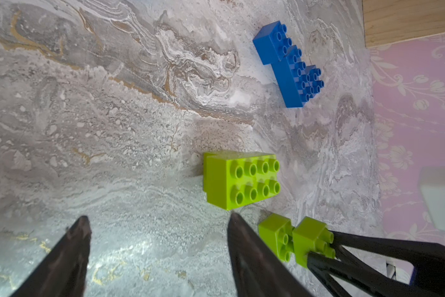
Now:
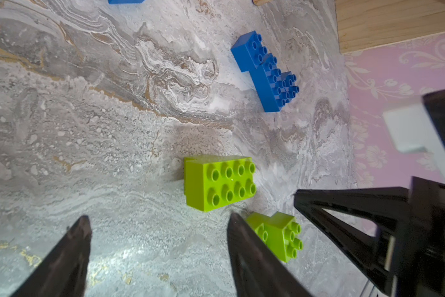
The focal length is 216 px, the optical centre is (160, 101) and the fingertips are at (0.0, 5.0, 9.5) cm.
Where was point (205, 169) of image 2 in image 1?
[228, 166]
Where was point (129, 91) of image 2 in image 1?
[149, 82]
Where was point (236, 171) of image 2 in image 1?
[260, 168]
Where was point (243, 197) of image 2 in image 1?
[267, 196]
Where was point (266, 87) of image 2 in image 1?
[289, 81]
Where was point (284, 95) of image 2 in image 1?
[308, 90]
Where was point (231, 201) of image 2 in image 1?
[255, 200]
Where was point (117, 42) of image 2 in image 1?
[137, 30]
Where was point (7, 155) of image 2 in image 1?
[26, 145]
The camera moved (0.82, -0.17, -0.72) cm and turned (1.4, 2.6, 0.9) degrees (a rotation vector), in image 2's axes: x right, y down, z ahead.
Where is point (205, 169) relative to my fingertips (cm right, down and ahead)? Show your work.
Match in image 1: (228, 166)
Lens distortion: small
With the camera's turn undone = (228, 166) rotated by (-1.4, -2.6, -0.9) degrees = (219, 170)
Parallax in x = 219 - 205 = 14 px
Pixels from centre = 219 - 160 = 59 px
Depth = (focal length · move right - pixels from centre · move ahead) / parallax = (216 · 0.82 - 59 · (-0.72)) / 14 = (177.12 - (-42.48)) / 14 = 219.6 / 14 = 15.7 cm
Right of the camera ≈ 3.3 cm
Down from the camera ≈ 4.6 cm
From the fingertips = (right, down, depth) - fingertips = (3.3, 4.6, 15.7) - (0.0, 5.0, 9.5) = (3.3, -0.4, 6.2) cm
Between the fingers? no
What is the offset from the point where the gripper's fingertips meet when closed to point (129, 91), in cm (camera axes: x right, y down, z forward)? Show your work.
Match in image 1: (149, 82)
Lens distortion: small
With the camera's turn undone = (149, 82) rotated by (-1.4, -2.6, -0.9) degrees = (139, 88)
Parallax in x = 139 - 129 = 10 px
Pixels from centre = 139 - 160 = -21 px
Depth = (focal length · move right - pixels from centre · move ahead) / parallax = (216 · 0.82 - (-21) · (-0.72)) / 10 = (177.12 - 15.12) / 10 = 162 / 10 = 16.2 cm
Right of the camera = (x - centre x) · depth / focal length = (129 - 160) · 16.2 / 216 = -2.3 cm
Down from the camera = (y - centre y) · depth / focal length = (91 - 101) · 16.2 / 216 = -0.8 cm
From the fingertips = (right, down, depth) - fingertips = (-2.3, -0.8, 16.2) - (0.0, 5.0, 9.5) = (-2.3, -5.8, 6.7) cm
Between the fingers? no
